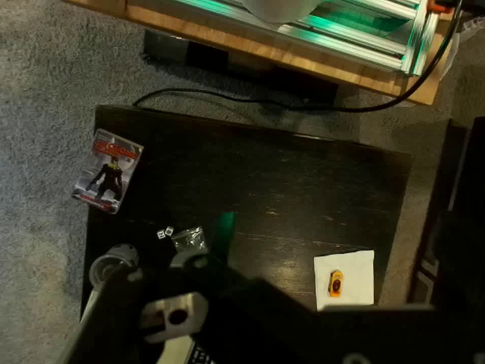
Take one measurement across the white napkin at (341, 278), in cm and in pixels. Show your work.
Real size ~ 16.9 cm
Endpoints: (314, 281), (374, 275)
Size in pixels = sqrt((374 - 314)**2 + (281 - 275)**2) = 60 px
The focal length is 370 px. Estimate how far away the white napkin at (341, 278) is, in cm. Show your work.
Distance from the camera = focal length * real size / size in pixels = 370 * 16.9 / 60 = 104.2 cm
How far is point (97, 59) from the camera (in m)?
1.225
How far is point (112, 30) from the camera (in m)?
1.210
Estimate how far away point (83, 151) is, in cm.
128.2
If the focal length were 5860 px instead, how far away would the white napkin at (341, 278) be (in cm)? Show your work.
Distance from the camera = focal length * real size / size in pixels = 5860 * 16.9 / 60 = 1650.6 cm
